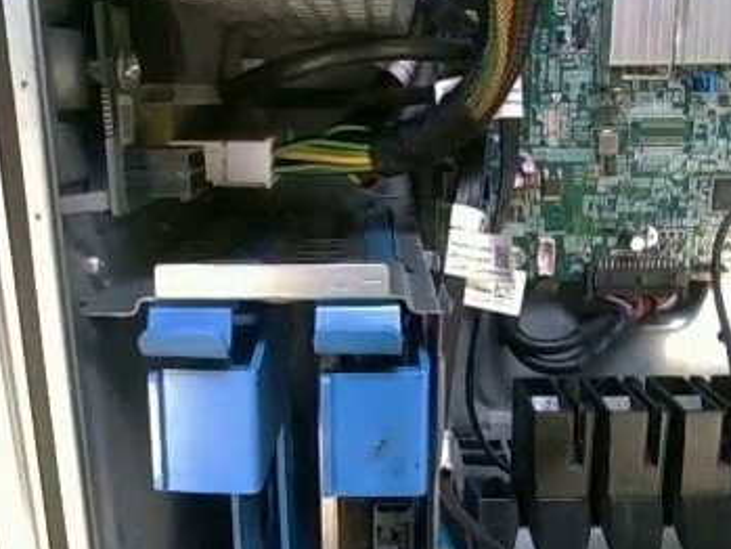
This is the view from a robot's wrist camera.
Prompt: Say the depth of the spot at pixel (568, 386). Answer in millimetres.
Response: 250mm from the camera.

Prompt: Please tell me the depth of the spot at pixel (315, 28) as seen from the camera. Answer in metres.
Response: Looks like 0.22m.

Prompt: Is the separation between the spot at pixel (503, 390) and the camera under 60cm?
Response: yep

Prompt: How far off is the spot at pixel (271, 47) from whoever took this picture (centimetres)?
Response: Roughly 24cm from the viewpoint.

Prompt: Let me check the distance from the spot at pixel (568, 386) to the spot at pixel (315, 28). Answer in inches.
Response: My estimate is 5in.

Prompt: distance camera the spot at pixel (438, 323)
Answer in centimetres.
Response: I'd estimate 16cm.

